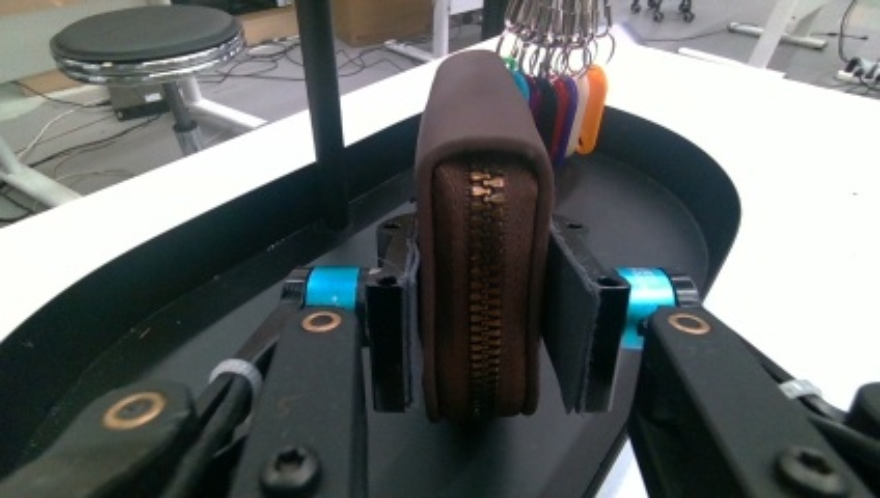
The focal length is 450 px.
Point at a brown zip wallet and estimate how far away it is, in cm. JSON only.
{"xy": [484, 173], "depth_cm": 8.2}
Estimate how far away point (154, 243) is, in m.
0.154
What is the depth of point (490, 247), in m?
0.086
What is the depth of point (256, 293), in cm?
17.7
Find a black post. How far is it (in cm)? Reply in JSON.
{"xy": [322, 131], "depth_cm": 17.6}
